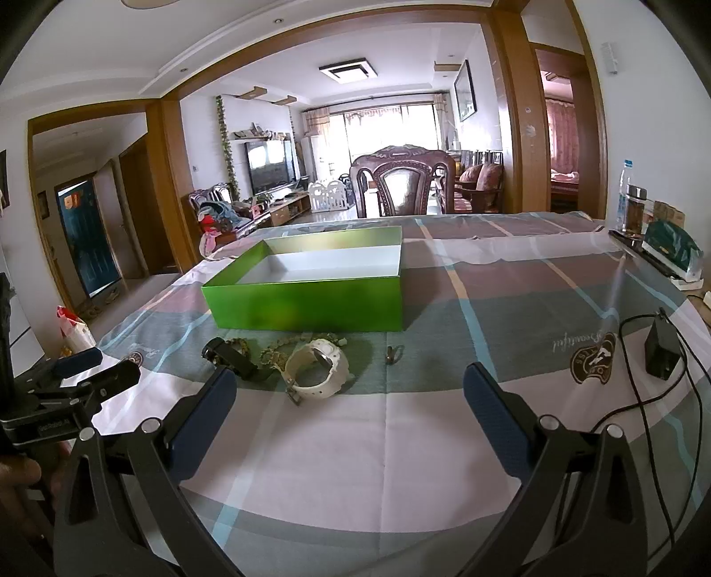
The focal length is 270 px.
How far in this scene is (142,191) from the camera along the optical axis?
2849 millimetres

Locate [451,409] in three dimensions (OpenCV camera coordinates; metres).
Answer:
(0.087, 0.106, 0.212)

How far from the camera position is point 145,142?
8.178ft

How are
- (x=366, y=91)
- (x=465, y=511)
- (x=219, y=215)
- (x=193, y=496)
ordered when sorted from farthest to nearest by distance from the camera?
1. (x=366, y=91)
2. (x=219, y=215)
3. (x=193, y=496)
4. (x=465, y=511)

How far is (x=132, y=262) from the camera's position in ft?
11.003

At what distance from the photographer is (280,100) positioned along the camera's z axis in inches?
171.90

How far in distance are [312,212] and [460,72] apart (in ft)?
12.409

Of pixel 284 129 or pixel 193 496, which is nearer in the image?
pixel 193 496

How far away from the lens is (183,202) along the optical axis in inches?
109.90

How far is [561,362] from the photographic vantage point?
22.1 cm

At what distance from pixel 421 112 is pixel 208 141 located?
432.7cm

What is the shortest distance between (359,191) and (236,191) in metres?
3.367

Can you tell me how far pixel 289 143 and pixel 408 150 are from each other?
201.48 inches

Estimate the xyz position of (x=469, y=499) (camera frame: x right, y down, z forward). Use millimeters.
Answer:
(82, 147, 134)

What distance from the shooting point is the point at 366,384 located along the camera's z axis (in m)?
0.257

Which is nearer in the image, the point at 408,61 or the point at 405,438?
the point at 405,438

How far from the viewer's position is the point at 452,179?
100.0cm
